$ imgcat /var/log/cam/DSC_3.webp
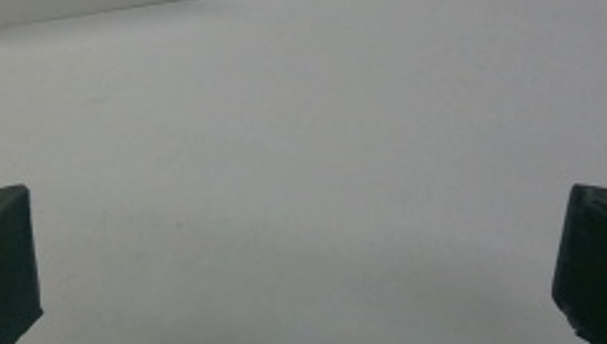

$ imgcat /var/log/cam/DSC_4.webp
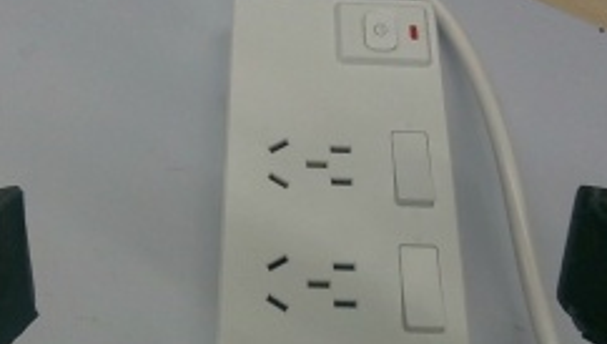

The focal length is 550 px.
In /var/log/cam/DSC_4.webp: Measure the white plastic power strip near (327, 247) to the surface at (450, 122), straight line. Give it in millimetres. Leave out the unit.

88

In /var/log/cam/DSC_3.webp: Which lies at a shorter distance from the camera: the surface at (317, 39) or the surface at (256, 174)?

surface at (256, 174)

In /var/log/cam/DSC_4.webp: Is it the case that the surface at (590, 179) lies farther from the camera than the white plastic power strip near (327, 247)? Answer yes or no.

yes

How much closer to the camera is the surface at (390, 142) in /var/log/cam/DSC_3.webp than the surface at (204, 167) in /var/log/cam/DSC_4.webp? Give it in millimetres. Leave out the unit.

53

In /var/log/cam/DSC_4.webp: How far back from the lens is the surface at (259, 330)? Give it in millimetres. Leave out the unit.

181

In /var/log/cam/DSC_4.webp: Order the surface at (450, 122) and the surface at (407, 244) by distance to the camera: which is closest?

surface at (407, 244)

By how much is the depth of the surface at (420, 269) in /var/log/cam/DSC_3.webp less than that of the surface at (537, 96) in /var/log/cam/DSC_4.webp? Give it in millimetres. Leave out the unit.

108

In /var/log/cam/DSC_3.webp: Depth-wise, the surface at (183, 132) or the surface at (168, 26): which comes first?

surface at (183, 132)

